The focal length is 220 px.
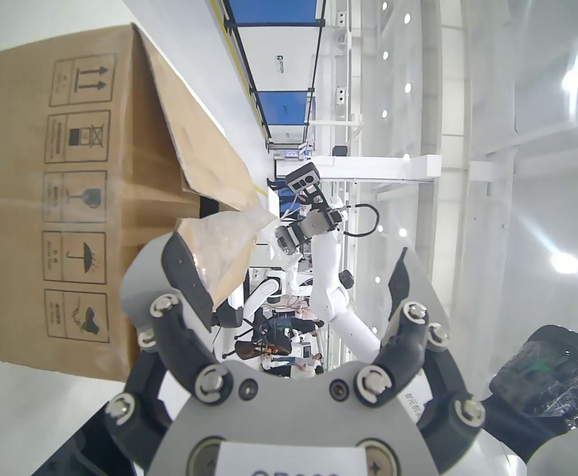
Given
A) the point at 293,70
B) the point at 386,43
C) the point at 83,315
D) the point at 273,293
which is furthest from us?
the point at 386,43

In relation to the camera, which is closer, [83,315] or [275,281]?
[83,315]

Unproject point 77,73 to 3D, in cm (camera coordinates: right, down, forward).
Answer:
(-14.0, -10.5, 12.4)

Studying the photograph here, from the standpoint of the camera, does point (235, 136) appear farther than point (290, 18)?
Yes

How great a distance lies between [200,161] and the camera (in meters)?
0.164

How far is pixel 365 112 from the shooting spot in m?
5.960

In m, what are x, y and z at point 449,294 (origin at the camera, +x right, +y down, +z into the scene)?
(3.442, 1.272, 4.714)

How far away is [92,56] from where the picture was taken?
0.407 feet

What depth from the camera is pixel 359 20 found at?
5.327m

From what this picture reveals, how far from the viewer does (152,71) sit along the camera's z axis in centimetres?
13.2

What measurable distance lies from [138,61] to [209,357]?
0.611 ft

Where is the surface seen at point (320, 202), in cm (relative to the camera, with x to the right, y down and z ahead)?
(5.5, -7.8, 47.1)

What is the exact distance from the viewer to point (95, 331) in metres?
0.124

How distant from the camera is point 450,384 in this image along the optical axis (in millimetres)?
65

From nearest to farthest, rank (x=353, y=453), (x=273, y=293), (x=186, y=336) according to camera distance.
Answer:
1. (x=353, y=453)
2. (x=186, y=336)
3. (x=273, y=293)

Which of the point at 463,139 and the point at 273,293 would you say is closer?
the point at 273,293

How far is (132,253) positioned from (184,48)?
2.120 meters

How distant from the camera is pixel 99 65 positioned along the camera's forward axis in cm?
12.4

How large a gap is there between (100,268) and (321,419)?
0.147 meters

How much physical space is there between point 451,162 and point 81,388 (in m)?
5.929

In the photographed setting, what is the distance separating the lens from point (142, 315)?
7.9cm

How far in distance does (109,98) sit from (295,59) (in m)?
3.605

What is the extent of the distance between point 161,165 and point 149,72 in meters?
0.064
